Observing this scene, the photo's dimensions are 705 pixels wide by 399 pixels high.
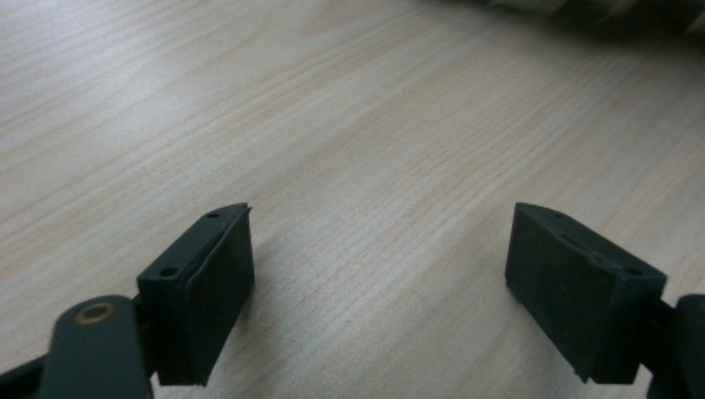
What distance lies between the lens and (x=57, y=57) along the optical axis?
0.494 feet

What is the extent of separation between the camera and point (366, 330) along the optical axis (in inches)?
3.91

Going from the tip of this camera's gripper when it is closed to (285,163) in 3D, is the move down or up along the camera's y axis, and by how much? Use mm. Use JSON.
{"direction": "up", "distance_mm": 20}

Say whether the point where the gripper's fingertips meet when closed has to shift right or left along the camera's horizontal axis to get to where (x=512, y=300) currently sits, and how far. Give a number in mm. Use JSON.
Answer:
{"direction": "right", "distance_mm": 37}

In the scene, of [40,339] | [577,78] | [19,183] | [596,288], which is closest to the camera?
[596,288]

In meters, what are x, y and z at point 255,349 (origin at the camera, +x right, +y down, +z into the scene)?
(-0.026, 0.040, 0.096)

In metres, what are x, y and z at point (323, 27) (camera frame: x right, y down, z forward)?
(-0.013, -0.078, 0.162)

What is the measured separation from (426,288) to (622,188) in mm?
80

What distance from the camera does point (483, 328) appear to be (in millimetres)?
100

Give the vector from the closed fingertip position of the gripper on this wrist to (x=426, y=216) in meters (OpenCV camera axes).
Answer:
(0.014, -0.002, 0.003)

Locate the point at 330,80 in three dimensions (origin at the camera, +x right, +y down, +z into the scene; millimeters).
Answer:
(-9, -48, 146)

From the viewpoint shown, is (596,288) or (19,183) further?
(19,183)

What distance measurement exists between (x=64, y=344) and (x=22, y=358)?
6.4cm

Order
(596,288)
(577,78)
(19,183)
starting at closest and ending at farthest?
(596,288), (19,183), (577,78)

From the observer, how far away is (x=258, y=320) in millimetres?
100

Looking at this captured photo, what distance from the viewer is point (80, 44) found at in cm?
15.5

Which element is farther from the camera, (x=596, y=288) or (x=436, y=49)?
(x=436, y=49)

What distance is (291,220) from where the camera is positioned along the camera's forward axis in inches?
4.54

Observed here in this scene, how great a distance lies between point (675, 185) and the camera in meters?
0.125

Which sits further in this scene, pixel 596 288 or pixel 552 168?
pixel 552 168

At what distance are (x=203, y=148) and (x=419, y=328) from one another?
9.4 cm

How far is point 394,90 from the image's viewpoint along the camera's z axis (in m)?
0.144

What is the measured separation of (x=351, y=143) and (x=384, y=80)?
0.035m

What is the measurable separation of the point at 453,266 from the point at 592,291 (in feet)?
0.152

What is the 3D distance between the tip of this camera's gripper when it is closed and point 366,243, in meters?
0.008

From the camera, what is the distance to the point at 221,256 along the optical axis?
7.4cm

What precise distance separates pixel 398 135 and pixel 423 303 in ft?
0.200
